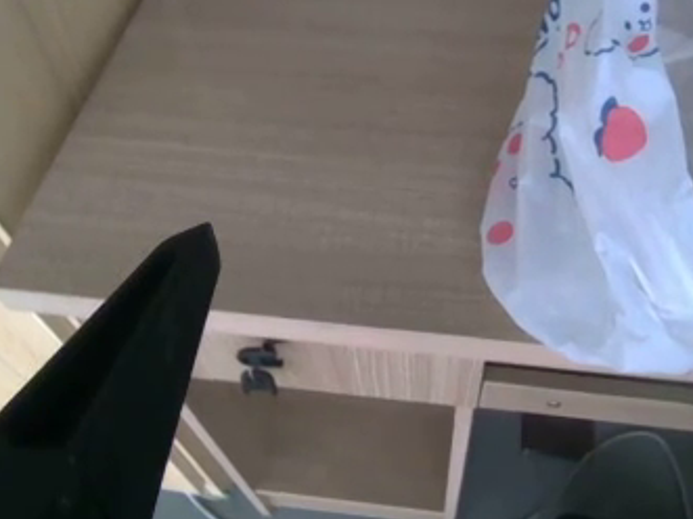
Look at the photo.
Query: Which is farther out, the surface at x=566, y=189 or the surface at x=132, y=474? Return JSON.
Result: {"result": "surface at x=566, y=189"}
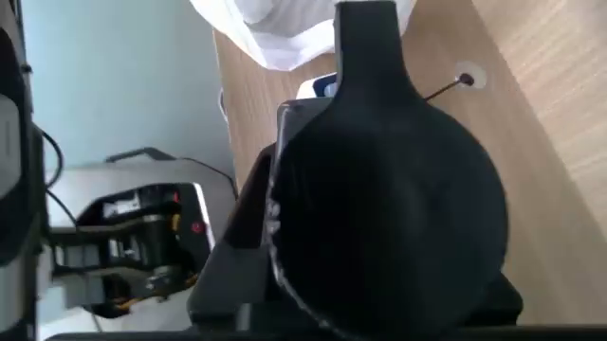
Query: Which is farther out, the surface at x=188, y=129 or the surface at x=572, y=177? Return JSON.
Result: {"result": "surface at x=188, y=129"}
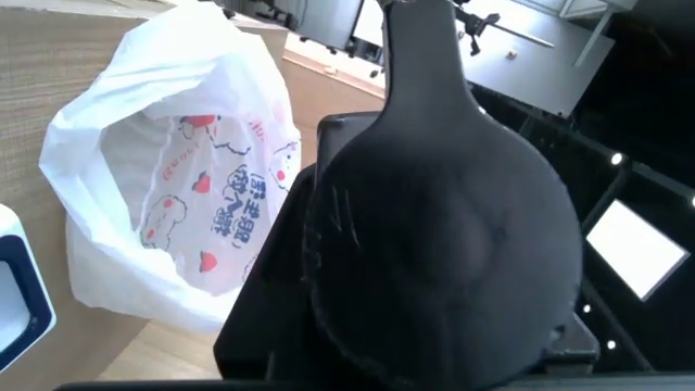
Query: Which is farther out, the surface at x=89, y=180 or the surface at x=209, y=85? Return JSON.
Result: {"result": "surface at x=209, y=85"}
